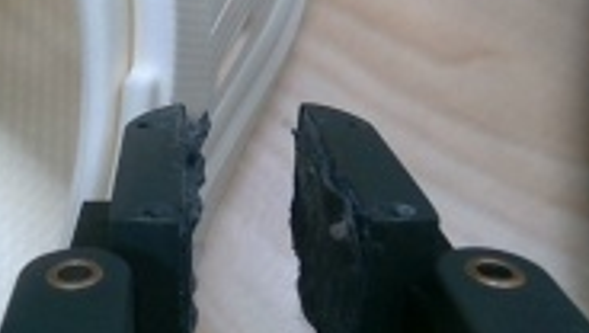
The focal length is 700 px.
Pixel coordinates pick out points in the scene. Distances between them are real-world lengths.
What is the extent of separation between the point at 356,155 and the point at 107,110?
0.152 ft

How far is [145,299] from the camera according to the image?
7.5 cm

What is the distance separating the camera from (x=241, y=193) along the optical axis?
0.176 metres

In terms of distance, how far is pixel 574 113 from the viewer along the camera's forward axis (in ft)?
0.640

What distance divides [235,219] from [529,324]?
0.112 metres

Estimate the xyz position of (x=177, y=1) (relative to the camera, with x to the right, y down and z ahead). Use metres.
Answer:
(-0.020, -0.028, 0.117)

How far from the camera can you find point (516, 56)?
201 mm

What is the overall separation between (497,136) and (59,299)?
14.7 centimetres

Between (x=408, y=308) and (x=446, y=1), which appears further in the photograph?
(x=446, y=1)

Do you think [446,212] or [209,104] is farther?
[446,212]

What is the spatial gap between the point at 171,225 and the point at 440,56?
14.0cm

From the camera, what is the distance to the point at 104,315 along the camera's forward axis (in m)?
0.063

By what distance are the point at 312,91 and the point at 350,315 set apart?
0.116m

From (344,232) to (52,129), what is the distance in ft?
0.389

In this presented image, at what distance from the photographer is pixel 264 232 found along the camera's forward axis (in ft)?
0.568

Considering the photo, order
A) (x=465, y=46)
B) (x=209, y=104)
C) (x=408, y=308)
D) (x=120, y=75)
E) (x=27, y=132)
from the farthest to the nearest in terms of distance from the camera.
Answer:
(x=465, y=46) > (x=27, y=132) > (x=209, y=104) > (x=120, y=75) > (x=408, y=308)

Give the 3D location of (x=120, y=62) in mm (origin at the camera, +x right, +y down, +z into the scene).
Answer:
(-29, -17, 114)

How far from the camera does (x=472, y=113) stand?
0.192 metres

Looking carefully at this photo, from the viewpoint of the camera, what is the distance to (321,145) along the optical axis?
9.3 centimetres

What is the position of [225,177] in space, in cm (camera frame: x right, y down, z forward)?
(-1.8, 0.3, 17.7)

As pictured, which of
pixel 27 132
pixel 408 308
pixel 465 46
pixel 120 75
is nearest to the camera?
pixel 408 308

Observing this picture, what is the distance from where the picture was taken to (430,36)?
0.202m
